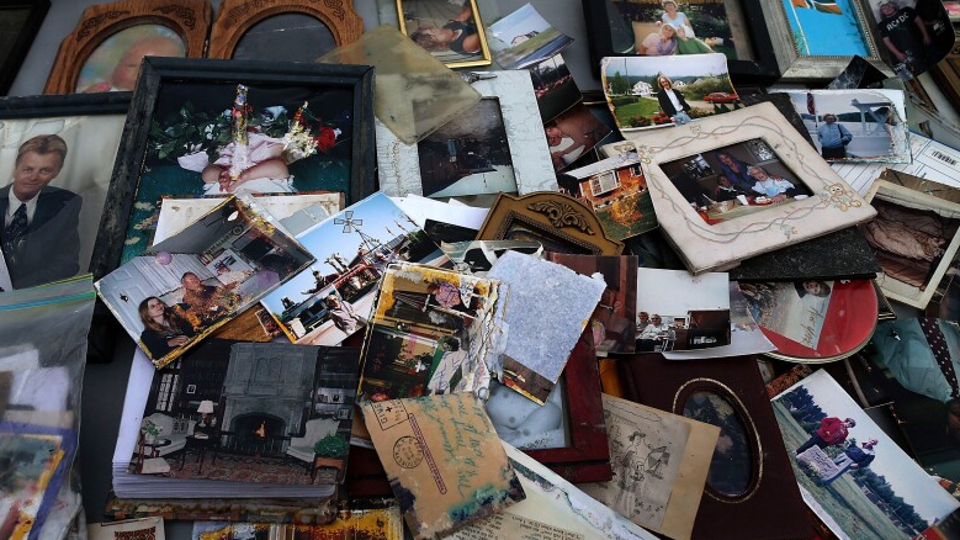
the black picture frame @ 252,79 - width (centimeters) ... 22.0
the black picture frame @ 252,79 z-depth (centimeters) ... 73.1
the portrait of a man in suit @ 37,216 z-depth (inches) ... 26.5
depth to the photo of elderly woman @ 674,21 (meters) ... 0.861
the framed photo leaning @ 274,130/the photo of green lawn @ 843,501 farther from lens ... framed photo leaning
